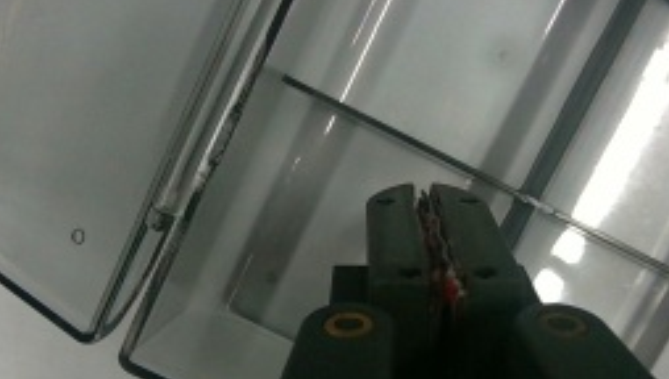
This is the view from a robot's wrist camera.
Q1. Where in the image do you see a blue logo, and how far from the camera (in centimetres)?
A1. I can't spot any blue logo.

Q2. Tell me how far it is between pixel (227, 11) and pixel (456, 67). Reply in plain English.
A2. About 5.8cm apart.

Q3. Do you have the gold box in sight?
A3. no

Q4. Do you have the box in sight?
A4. yes

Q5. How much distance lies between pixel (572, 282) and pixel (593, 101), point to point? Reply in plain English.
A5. Roughly 4.6cm.

